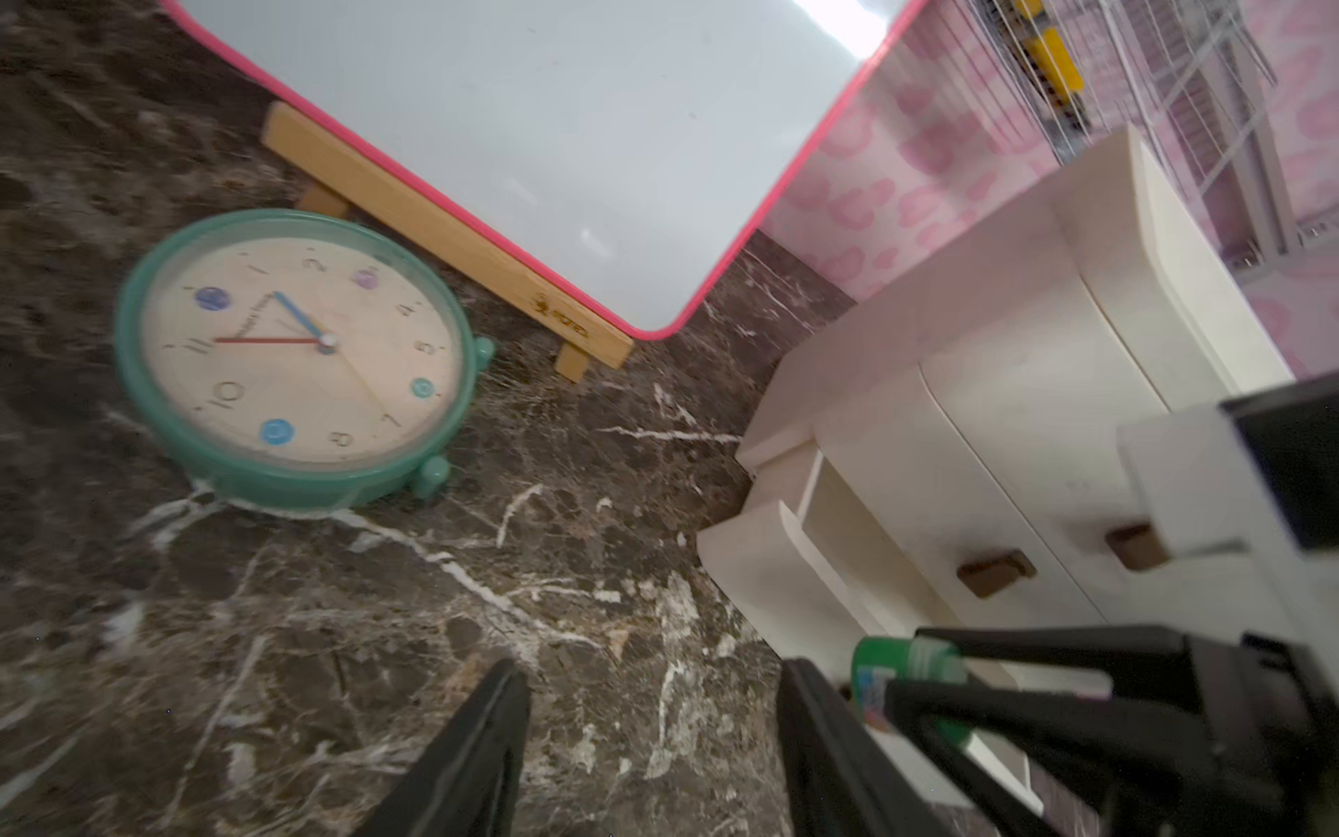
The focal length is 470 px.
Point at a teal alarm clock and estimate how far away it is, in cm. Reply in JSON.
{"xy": [300, 353], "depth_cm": 19.7}
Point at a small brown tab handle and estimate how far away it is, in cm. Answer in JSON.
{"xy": [992, 573], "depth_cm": 29.2}
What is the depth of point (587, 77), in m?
0.216
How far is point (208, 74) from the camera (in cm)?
25.1
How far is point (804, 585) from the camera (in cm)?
27.2
